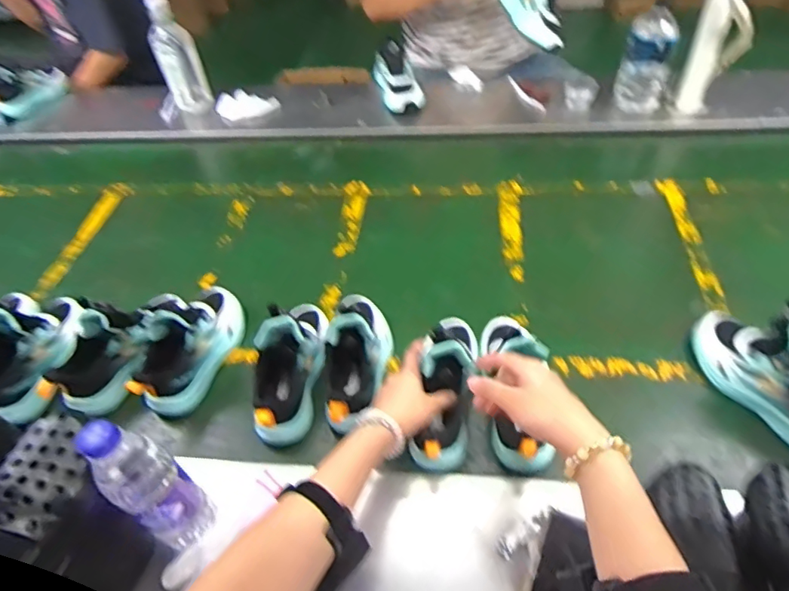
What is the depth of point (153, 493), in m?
0.48
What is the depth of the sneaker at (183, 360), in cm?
73.7
